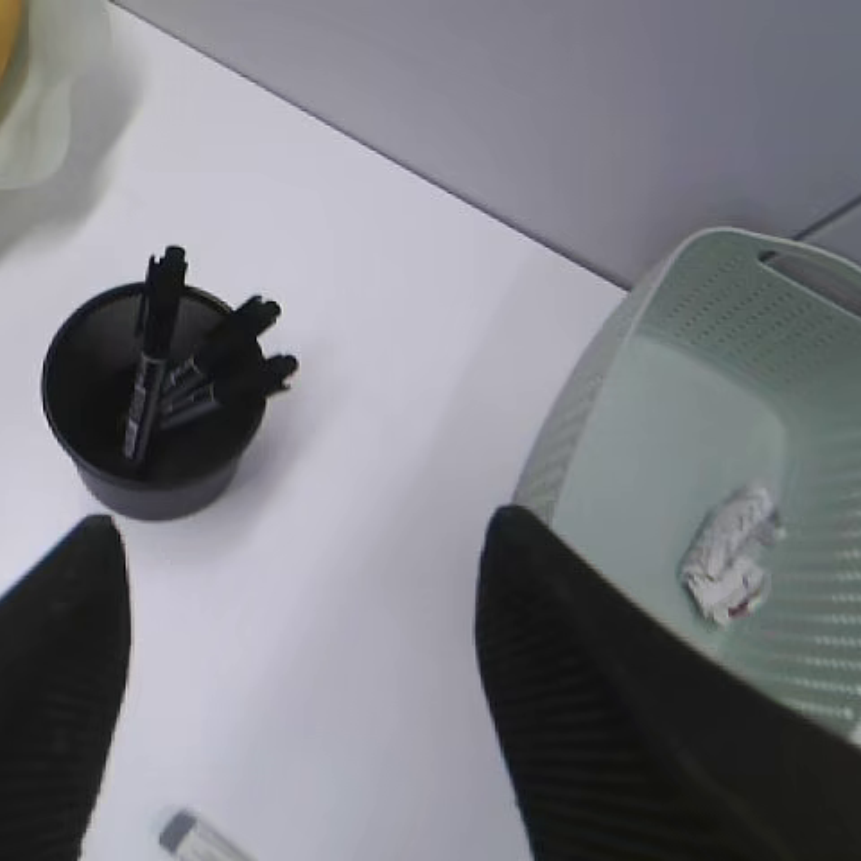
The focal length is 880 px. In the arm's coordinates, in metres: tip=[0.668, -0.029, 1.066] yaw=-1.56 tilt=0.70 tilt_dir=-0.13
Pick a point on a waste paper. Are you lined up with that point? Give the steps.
Waste paper: at (729, 544)
Where the gripper would land, going straight down: (222, 620)
Error right in the picture ≈ 0.244 m
Error up in the picture ≈ 0.035 m
Picture right, in the arm's axes = (cos(yaw), sin(yaw)) = (cos(-1.56), sin(-1.56)) = (0.011, -1.000)
Picture up, in the arm's axes = (-sin(yaw), cos(yaw)) = (1.000, 0.011)
Move = error right × picture right + error up × picture up = 0.244 × (0.011, -1.000) + 0.035 × (1.000, 0.011) = (0.038, -0.244) m
Target = tip + move = (0.668, -0.029) + (0.038, -0.244) = (0.706, -0.273) m
Length of the move = √(0.038² + (-0.244)²) = 0.247 m
Lined up (within 0.02 m)? 0.247 ≥ 0.02, so no
